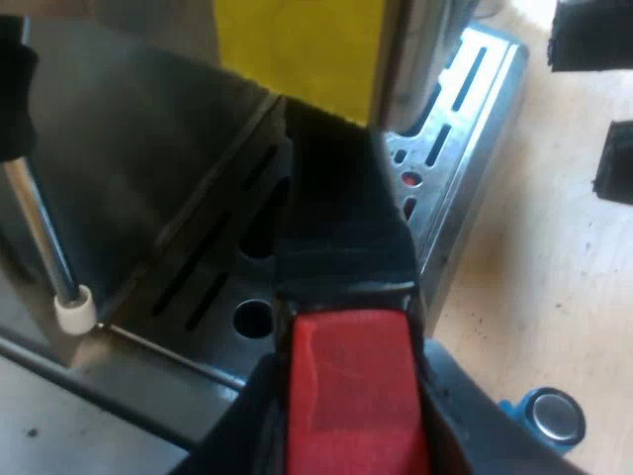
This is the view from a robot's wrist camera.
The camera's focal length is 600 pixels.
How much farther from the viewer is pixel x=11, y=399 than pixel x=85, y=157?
31 mm
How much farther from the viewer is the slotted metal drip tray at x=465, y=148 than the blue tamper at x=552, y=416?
99 mm
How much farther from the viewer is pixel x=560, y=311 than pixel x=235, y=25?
256 mm
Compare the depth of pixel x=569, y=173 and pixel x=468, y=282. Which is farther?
pixel x=569, y=173
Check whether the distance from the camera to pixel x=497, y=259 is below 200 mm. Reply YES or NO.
NO
